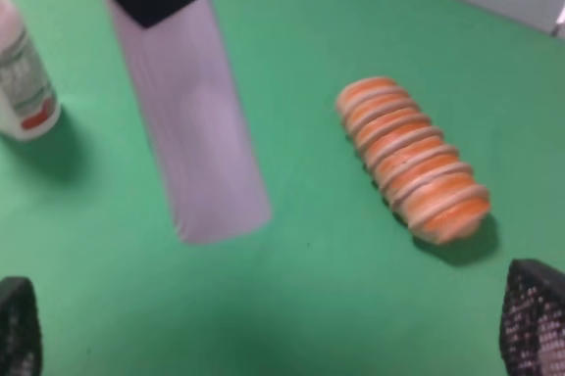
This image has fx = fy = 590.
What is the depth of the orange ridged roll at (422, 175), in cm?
42.7
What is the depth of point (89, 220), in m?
0.429
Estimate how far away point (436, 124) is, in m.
0.481
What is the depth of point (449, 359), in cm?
36.9
